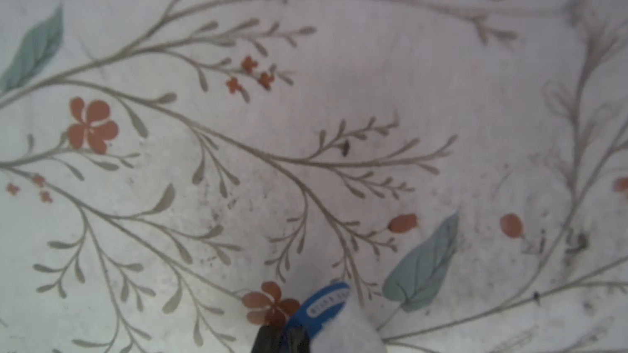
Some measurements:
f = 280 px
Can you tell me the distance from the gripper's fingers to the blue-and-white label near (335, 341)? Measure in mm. 18 mm
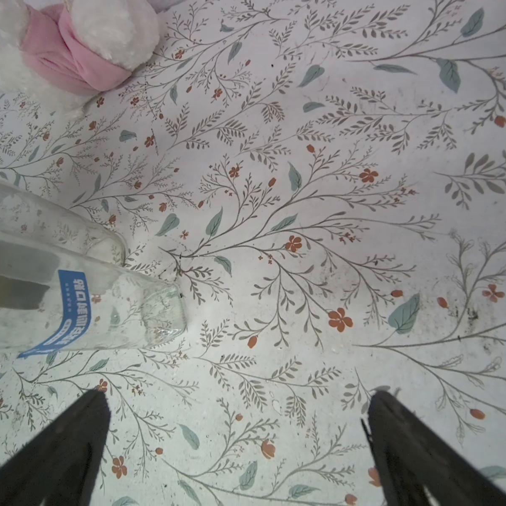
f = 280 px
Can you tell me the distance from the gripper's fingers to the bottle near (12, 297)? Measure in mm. 141 mm
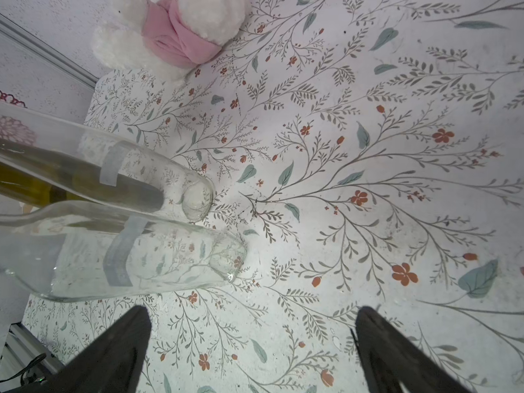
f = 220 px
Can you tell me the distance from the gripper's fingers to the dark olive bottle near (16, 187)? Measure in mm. 334 mm
